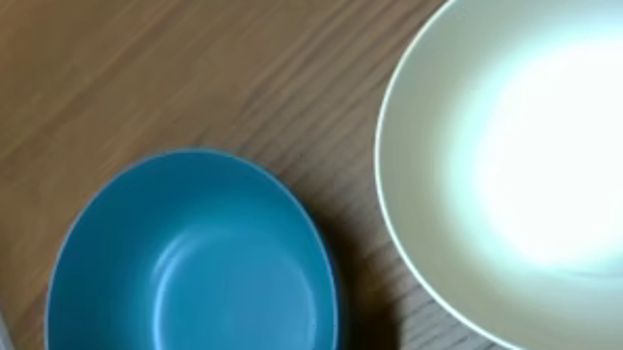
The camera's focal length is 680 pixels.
Distance of the spot at (611, 42) from the lens? Tell me briefly.
=> Somewhere near 0.317 metres.
Report the depth value at the spot at (87, 93). Tell me briefly.
=> Estimated at 0.456 metres.
If I'm looking through this camera, how far away is the spot at (133, 103)? Answer in a sentence.
=> The spot at (133, 103) sits about 0.437 metres away.
Estimate the camera's range to the spot at (460, 344). Tell me briefly.
=> Estimated at 0.329 metres.
Give me the depth of the spot at (548, 107). Tell me briefly.
=> Close to 0.330 metres.
What's the camera's distance to the spot at (441, 128)? Tell me briefly.
=> 0.332 metres from the camera.
What is the distance between the spot at (611, 42) and the spot at (87, 93), measured point to point? Answer in a sentence.
=> That's roughly 0.316 metres.
